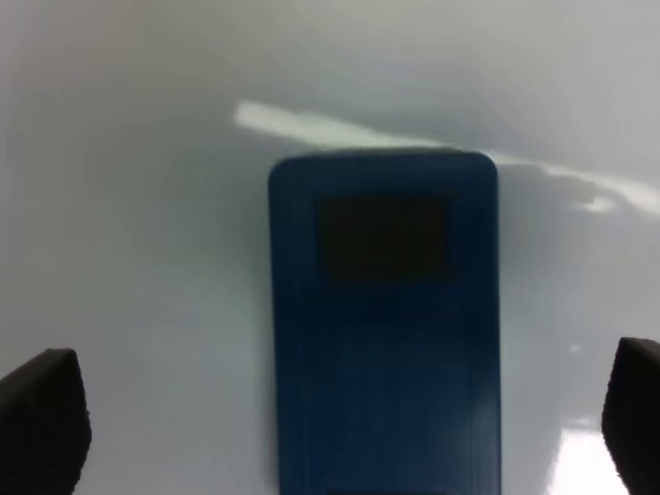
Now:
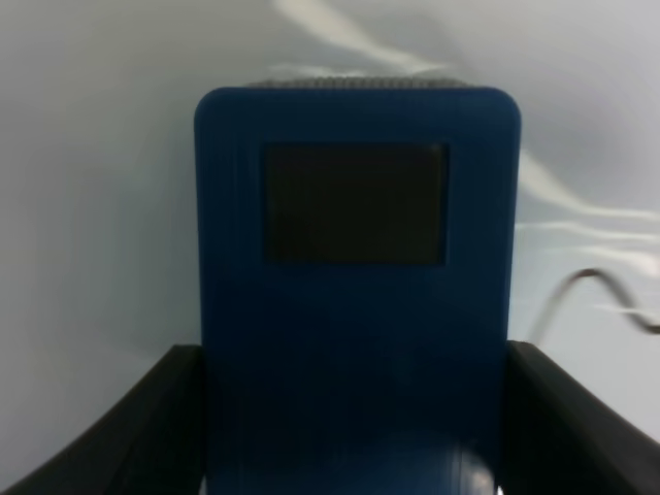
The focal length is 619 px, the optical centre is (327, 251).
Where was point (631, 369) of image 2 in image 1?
out of view
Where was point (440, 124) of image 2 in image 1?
moved
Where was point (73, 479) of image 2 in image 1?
on the gripper
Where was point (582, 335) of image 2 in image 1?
out of view
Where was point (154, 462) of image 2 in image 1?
on the gripper
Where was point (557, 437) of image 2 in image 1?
on the gripper
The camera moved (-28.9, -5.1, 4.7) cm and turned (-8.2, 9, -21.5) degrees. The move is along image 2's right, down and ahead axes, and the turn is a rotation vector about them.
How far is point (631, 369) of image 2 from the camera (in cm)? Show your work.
Match in image 1: out of view, so can't triangulate
Depth by eye ≈ 14.1 cm
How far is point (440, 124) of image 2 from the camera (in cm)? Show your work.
Match in image 1: it moved, so can't triangulate
Depth by eye ≈ 9.9 cm
